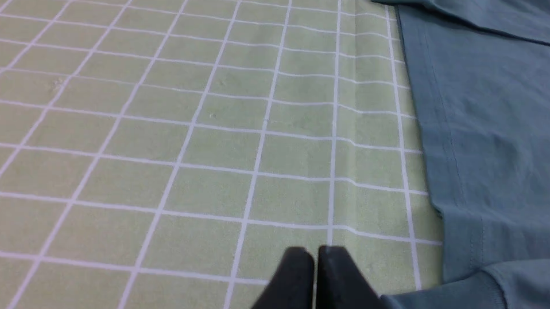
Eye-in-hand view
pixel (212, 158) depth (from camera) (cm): 32.8
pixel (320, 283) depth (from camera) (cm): 10.4
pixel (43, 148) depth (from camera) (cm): 32.7
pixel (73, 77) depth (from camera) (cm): 38.7
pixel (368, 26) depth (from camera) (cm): 47.6
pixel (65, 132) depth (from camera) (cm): 33.9
